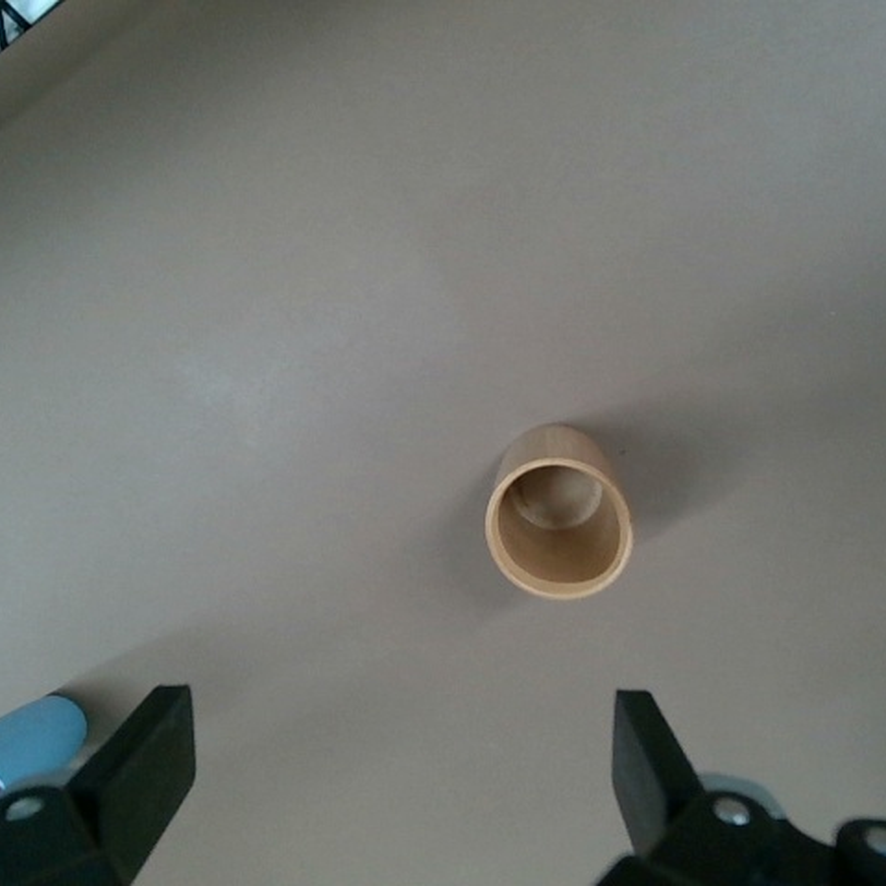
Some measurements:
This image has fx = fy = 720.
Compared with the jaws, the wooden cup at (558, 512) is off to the right.
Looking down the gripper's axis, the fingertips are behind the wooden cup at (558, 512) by 35 cm.
